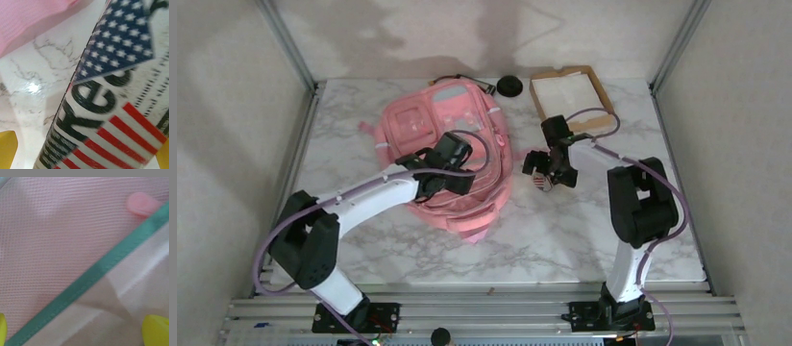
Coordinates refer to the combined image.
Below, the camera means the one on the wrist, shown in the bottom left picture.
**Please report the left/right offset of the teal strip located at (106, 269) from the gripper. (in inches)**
right by 0.8 in

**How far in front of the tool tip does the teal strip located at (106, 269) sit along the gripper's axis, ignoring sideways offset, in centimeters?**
2.4 cm

